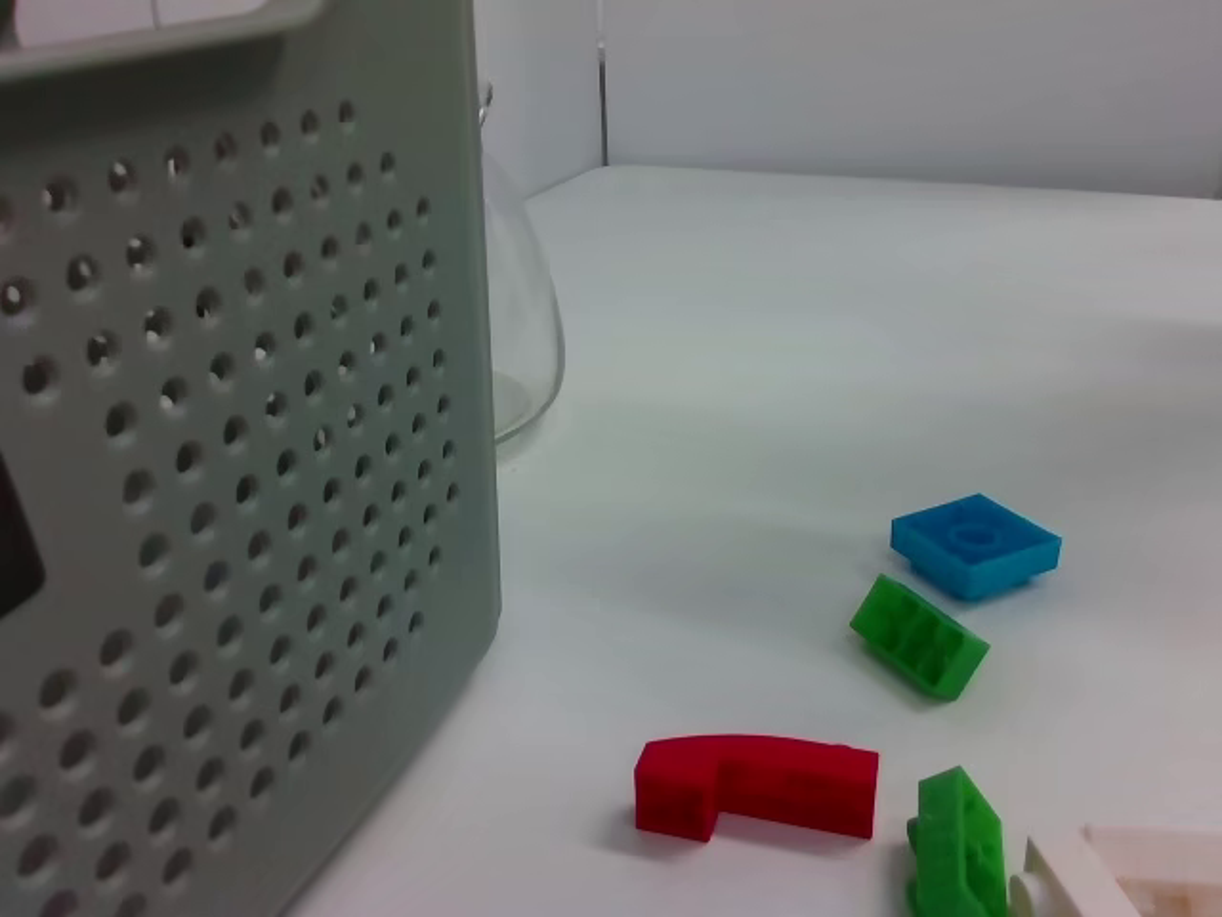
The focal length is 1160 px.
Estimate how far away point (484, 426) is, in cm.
25.9
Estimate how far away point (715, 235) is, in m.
0.653
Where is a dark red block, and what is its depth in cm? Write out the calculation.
Pixel: (791, 782)
Edge pixels: (636, 789), (875, 789)
Size in the image = 875 - 636 = 239 px
Physical size ≈ 4.8 cm
Depth = focal length × physical size / size in the image = 1160 × 4.8 / 239 = 23.3 cm
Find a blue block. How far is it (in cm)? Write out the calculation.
Pixel: (969, 545)
Edge pixels: (914, 566), (1042, 527)
Size in the image = √((1042 - 914)² + (566 - 527)²) = 134 px
Physical size ≈ 3.6 cm
Depth = focal length × physical size / size in the image = 1160 × 3.6 / 134 = 31.2 cm
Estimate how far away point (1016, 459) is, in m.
0.388
